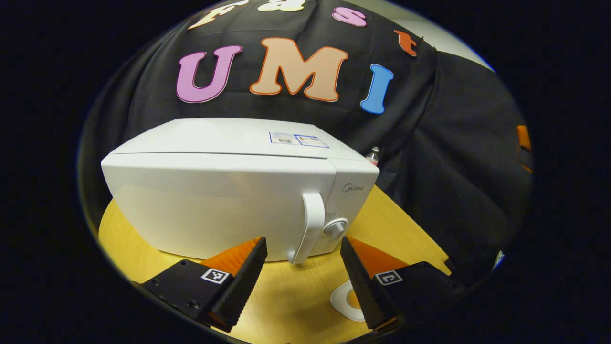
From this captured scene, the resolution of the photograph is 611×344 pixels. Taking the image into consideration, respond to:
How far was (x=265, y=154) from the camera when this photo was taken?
151 millimetres

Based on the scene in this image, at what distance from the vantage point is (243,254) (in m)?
0.100

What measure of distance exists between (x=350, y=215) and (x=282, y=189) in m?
0.116

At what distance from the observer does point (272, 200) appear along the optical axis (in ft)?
0.507

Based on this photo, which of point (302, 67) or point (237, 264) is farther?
point (302, 67)

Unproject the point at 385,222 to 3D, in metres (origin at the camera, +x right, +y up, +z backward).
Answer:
(0.245, -0.166, -0.400)

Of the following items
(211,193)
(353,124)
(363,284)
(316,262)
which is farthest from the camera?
(353,124)

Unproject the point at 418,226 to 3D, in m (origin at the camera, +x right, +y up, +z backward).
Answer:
(0.386, -0.200, -0.389)

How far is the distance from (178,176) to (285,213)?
0.126m

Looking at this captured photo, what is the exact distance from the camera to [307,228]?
5.86 inches

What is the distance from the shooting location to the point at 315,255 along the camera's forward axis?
274 mm

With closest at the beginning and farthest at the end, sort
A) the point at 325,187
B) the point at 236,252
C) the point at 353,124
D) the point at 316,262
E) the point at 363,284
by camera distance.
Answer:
the point at 363,284 < the point at 236,252 < the point at 325,187 < the point at 316,262 < the point at 353,124

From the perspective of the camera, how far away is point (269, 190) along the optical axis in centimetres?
14.6

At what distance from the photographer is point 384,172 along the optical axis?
2.633ft

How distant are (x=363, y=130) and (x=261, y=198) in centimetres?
64.0

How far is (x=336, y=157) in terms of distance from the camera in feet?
0.583

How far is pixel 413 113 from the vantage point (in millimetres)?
632

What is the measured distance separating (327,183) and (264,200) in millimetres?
70

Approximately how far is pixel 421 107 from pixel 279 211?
94.6 cm

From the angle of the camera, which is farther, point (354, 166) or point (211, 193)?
point (354, 166)

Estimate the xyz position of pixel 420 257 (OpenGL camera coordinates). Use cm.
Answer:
(31.5, -25.6, -26.8)

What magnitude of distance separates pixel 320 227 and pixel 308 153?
0.095 m
